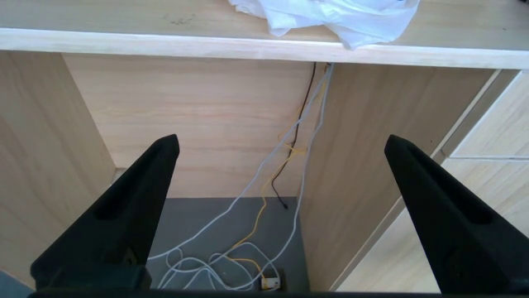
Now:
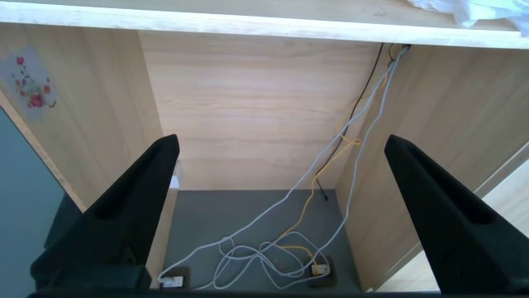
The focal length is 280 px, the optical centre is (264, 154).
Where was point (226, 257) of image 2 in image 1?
[172, 269]
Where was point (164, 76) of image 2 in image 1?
[92, 83]
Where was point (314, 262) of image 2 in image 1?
[262, 276]
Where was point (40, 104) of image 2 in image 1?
out of view
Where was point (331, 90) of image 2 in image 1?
[273, 97]
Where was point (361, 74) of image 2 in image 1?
[302, 79]
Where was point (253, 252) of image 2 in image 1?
[201, 264]
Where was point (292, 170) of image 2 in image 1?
[247, 178]
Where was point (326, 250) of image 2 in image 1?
[277, 262]
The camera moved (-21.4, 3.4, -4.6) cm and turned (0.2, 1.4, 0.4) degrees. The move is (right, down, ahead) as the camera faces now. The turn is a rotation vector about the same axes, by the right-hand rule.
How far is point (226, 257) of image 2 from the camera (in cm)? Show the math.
Same point in image 1: (172, 269)
Lens distortion: small
Without the rotation = (172, 269) rotated by (-0.2, -1.4, -0.4) degrees = (165, 272)
Disparity in x = 165 − 226 = -61 px
Pixels from centre = 165 − 264 = -99 px
Depth = (focal length × move right − pixels from centre × move ahead) / disparity = (280 × (-21.4) − (-99) × (-4.6)) / (-61) = (-5992 − 455.4) / (-61) = -6447.4 / (-61) = 105.7 cm
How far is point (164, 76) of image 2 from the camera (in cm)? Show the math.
Same point in image 1: (92, 83)
Lens distortion: small
Without the rotation = (92, 83) rotated by (-0.2, -1.4, -0.4) degrees = (82, 84)
Disparity in x = 82 − 164 = -82 px
Pixels from centre = 82 − 264 = -182 px
Depth = (focal length × move right − pixels from centre × move ahead) / disparity = (280 × (-21.4) − (-182) × (-4.6)) / (-82) = (-5992 − 837.2) / (-82) = -6829.2 / (-82) = 83.3 cm
